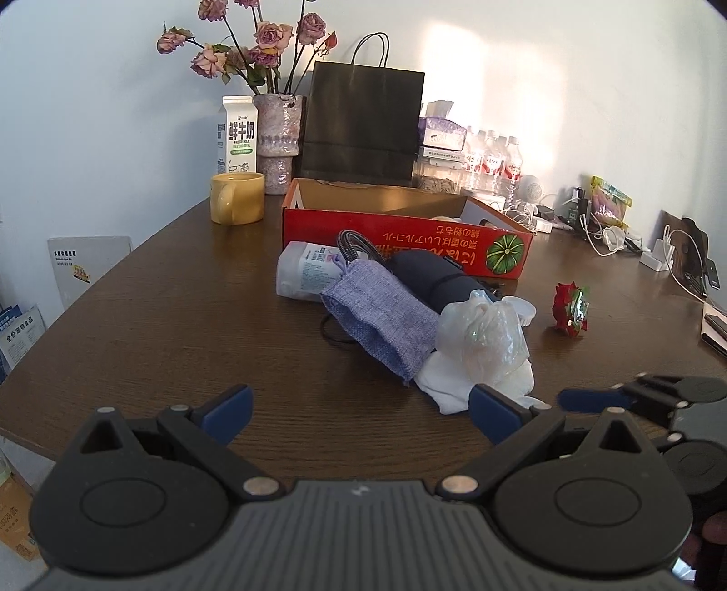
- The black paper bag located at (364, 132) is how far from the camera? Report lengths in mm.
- Roughly 687 mm.
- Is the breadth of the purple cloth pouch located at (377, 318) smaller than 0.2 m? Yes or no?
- yes
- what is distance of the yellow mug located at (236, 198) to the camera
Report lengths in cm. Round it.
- Somewhere near 50 cm.
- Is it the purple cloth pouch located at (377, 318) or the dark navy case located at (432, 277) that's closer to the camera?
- That's the purple cloth pouch.
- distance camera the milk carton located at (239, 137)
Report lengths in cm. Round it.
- It's 62 cm away.
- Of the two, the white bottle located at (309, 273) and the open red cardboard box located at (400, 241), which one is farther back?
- Probably the open red cardboard box.
